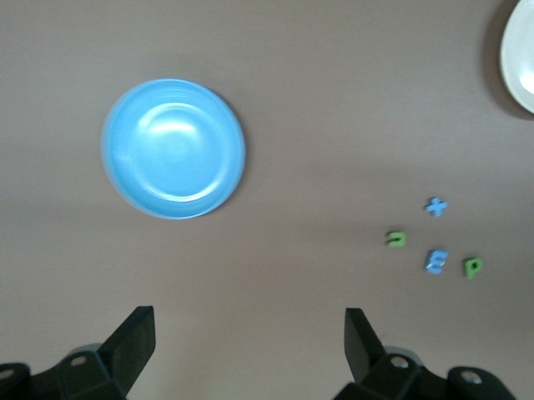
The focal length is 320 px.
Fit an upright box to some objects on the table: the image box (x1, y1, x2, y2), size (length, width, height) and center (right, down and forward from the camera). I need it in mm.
1. blue plate: [102, 79, 245, 219], [197, 194, 23], [-133, -71, 475] mm

